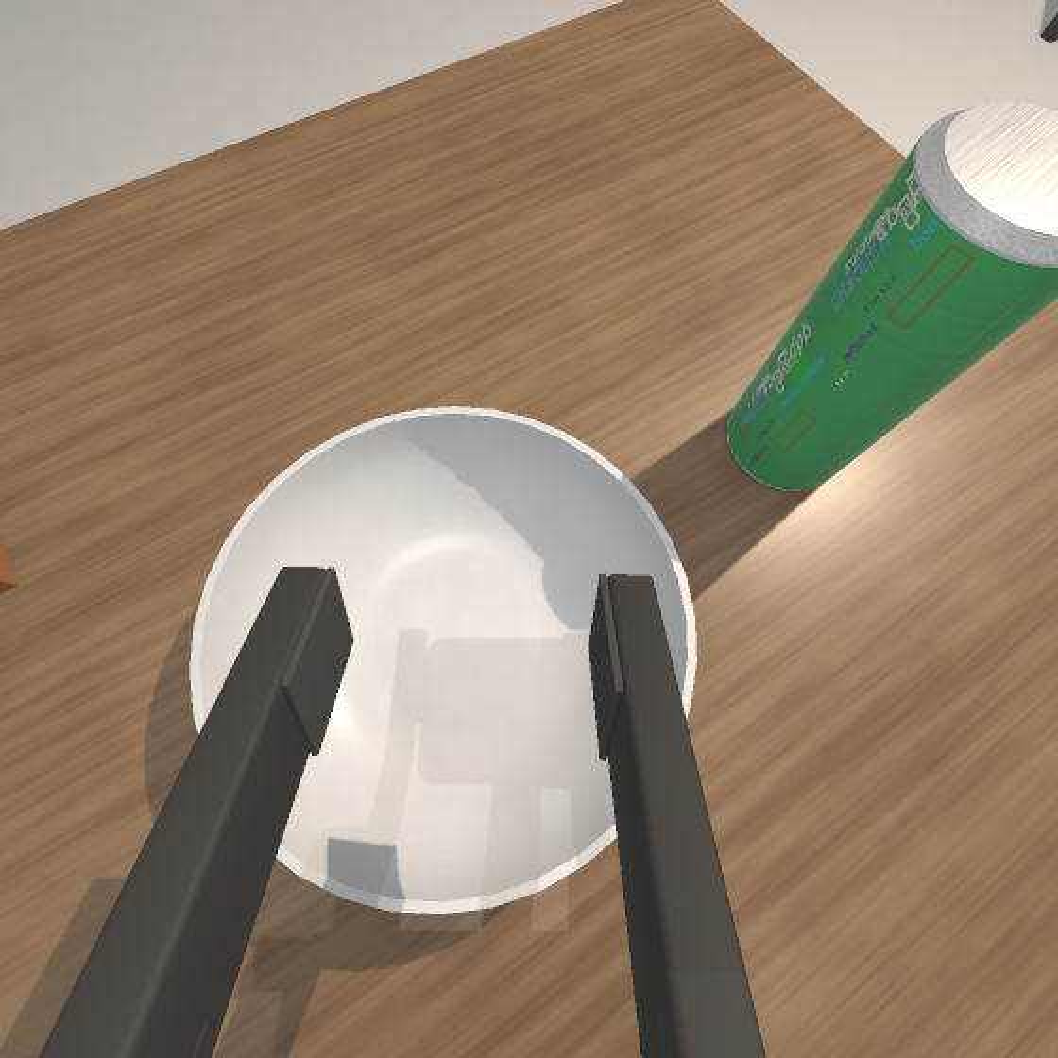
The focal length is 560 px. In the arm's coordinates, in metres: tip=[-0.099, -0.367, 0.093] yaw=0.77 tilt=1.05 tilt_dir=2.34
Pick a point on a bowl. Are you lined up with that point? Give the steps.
Bowl: at (448, 650)
Spot straight below the gripper: (487, 670)
Offset right in the picture ≈ -0.016 m
Offset up in the picture ≈ 0.007 m
Picture right, in the arm's axes = (cos(yaw), sin(yaw)) = (cos(0.77), sin(0.77)) = (0.718, 0.696)
Picture up, in the arm's axes = (-sin(yaw), cos(yaw)) = (-0.696, 0.718)
Move = offset right × picture right + offset up × picture up = -0.016 × (0.718, 0.696) + 0.007 × (-0.696, 0.718) = (-0.016, -0.006) m
Target = tip + move = (-0.099, -0.367) + (-0.016, -0.006) = (-0.115, -0.373) m
Length of the move = √((-0.016)² + (-0.006)²) = 0.017 m
Lined up (within 0.02 m)? 0.017 < 0.02, so yes
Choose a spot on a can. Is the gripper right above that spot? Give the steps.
Can: at (911, 295)
Spot straight below the gripper: (487, 670)
Offset right in the picture ≈ 0.110 m
Offset up in the picture ≈ 0.088 m
Picture right, in the arm's axes = (cos(yaw), sin(yaw)) = (cos(0.77), sin(0.77)) = (0.718, 0.696)
Picture up, in the arm's axes = (-sin(yaw), cos(yaw)) = (-0.696, 0.718)
Move = offset right × picture right + offset up × picture up = 0.110 × (0.718, 0.696) + 0.088 × (-0.696, 0.718) = (0.018, 0.140) m
Target = tip + move = (-0.099, -0.367) + (0.018, 0.140) = (-0.081, -0.227) m
Length of the move = √(0.018² + 0.140²) = 0.141 m
Lined up (within 0.02 m)? 0.141 ≥ 0.02, so no
